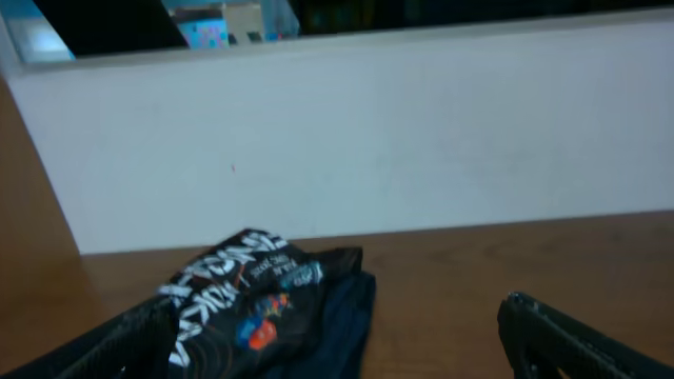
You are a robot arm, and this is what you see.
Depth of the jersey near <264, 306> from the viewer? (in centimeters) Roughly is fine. 37 cm
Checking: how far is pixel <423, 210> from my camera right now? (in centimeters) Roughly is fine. 68 cm
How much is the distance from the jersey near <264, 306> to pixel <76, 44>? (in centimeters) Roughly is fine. 57 cm
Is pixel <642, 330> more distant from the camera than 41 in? no
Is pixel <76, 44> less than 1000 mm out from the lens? yes
